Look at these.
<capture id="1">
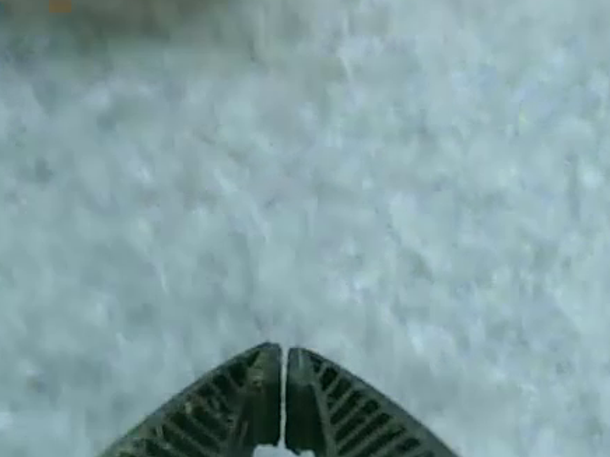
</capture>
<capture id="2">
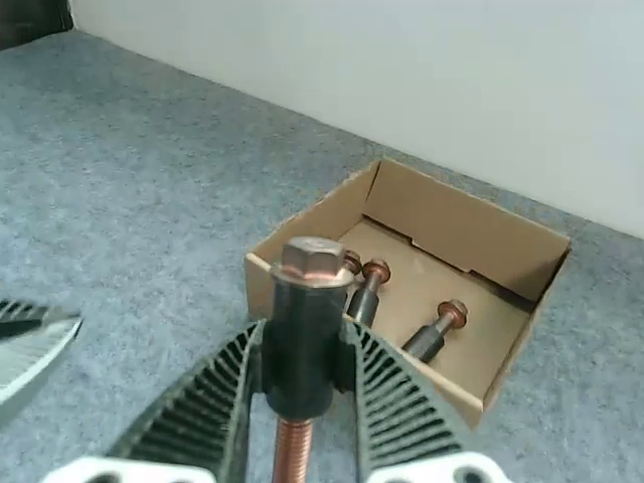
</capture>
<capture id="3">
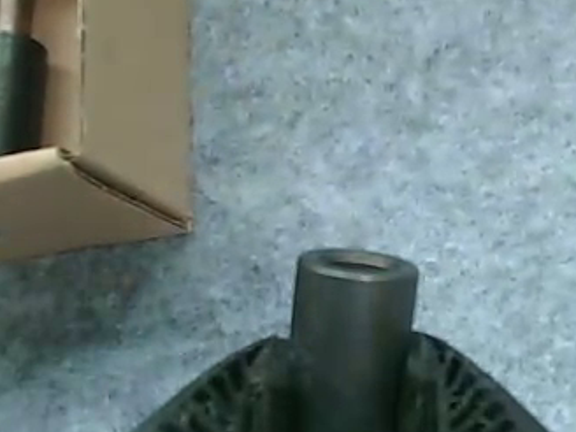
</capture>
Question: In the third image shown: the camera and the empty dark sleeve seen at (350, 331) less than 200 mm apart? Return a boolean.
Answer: True

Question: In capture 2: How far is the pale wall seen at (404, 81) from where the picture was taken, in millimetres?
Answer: 442

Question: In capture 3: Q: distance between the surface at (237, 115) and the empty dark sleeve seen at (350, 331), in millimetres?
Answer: 101

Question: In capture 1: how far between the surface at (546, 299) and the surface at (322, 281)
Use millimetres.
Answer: 54

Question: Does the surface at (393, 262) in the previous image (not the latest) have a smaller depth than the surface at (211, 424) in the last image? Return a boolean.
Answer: False

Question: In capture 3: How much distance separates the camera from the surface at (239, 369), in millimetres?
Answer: 117

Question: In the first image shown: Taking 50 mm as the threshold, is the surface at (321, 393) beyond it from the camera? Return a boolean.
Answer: True

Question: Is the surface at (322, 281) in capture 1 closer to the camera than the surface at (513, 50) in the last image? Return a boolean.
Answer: True

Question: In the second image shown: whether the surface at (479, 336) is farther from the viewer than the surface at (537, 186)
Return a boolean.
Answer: False

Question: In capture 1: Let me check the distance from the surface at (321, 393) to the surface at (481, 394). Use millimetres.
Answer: 51

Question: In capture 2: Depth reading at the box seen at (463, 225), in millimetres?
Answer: 332

